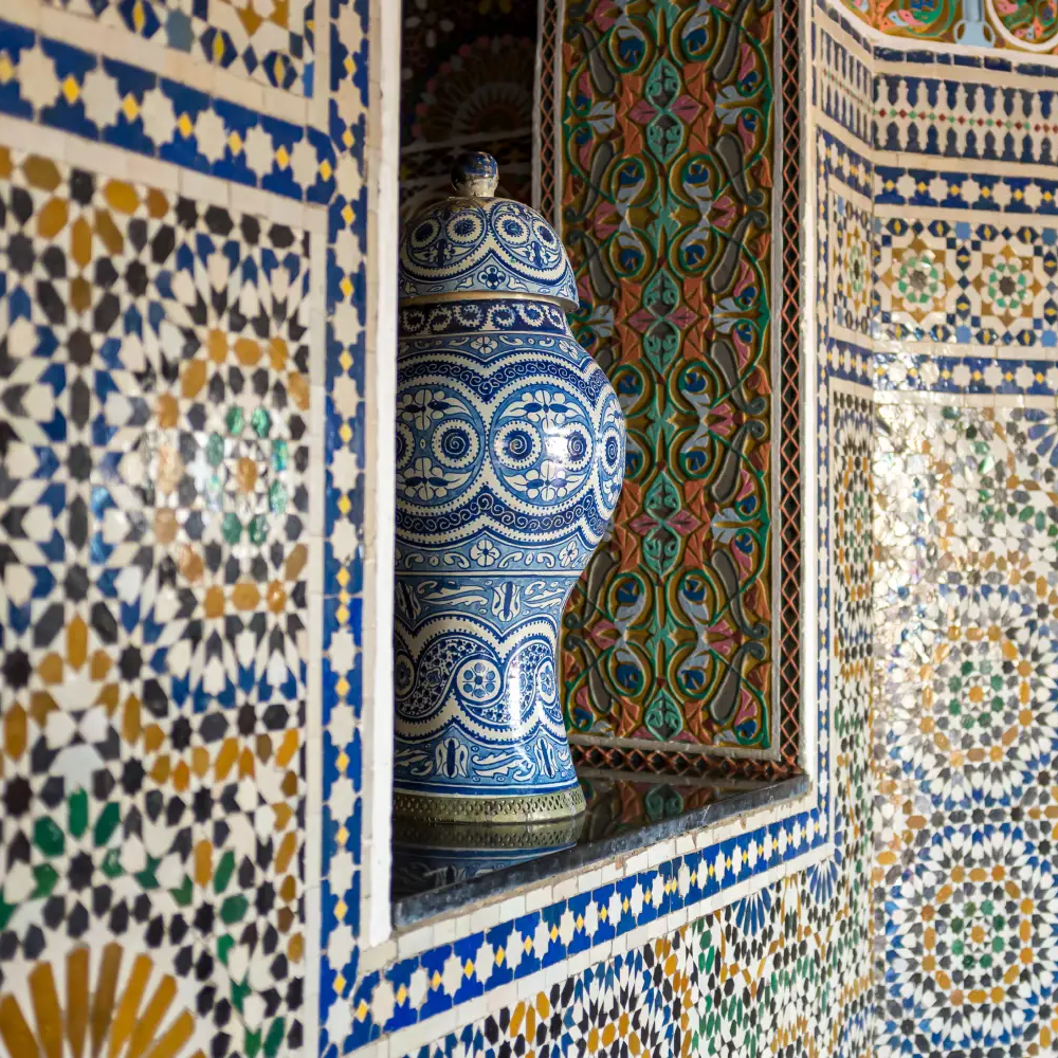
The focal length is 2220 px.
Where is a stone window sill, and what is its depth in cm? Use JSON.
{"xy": [593, 847], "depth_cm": 211.3}
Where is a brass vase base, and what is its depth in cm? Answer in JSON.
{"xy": [488, 807], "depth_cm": 224.1}
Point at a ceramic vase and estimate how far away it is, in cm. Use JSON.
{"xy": [489, 507], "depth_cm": 218.9}
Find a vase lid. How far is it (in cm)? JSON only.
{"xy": [481, 244], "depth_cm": 224.9}
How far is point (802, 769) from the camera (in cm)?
263.8
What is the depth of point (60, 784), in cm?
160.8
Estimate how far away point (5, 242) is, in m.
1.588
